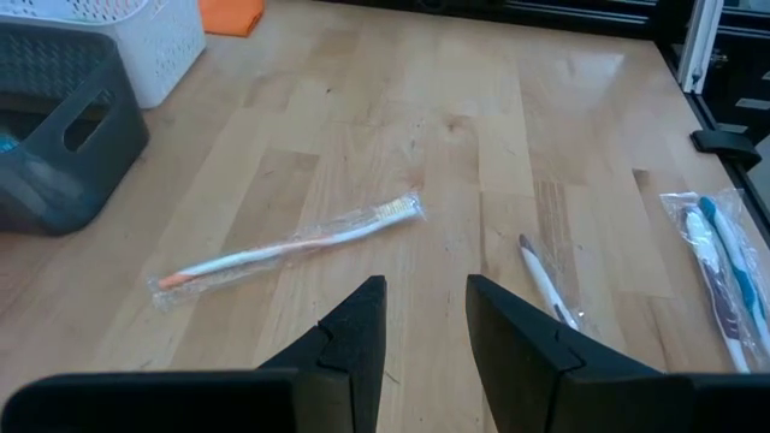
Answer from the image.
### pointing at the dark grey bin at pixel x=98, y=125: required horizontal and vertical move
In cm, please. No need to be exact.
22 cm to the left; 2 cm up.

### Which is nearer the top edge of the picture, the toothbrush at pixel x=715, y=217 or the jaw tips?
The toothbrush at pixel x=715, y=217.

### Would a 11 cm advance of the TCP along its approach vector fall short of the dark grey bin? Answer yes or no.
Yes.

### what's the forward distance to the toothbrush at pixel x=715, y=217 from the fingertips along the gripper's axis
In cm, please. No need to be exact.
Approximately 20 cm.

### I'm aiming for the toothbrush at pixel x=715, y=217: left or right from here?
Right.

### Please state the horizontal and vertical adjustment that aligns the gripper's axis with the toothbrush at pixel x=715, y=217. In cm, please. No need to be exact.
25 cm to the right; 5 cm down.

